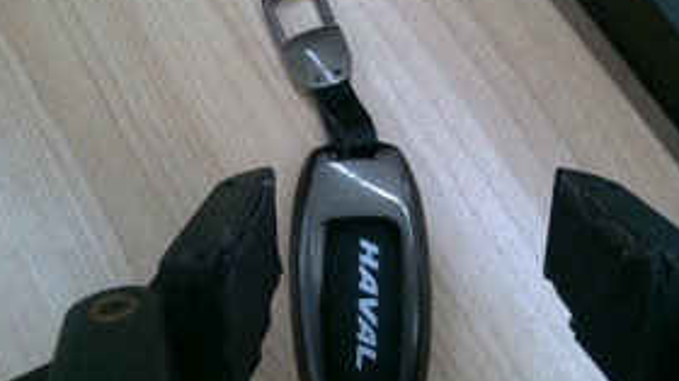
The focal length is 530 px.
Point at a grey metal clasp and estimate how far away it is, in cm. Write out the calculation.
Pixel: (316, 52)
Endpoints: (279, 46), (335, 22)
Apparent size = √((335 − 279)² + (46 − 22)²) = 61 px
True size ≈ 2.1 cm
Depth = focal length × true size / apparent size = 530 × 2.1 / 61 = 18.2 cm
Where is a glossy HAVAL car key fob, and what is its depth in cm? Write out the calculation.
Pixel: (360, 248)
Endpoints: (295, 217), (421, 206)
Apparent size = √((421 − 295)² + (217 − 206)²) = 126 px
True size ≈ 3.7 cm
Depth = focal length × true size / apparent size = 530 × 3.7 / 126 = 15.6 cm
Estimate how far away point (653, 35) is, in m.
0.163
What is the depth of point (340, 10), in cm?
18.5
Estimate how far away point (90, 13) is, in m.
0.184
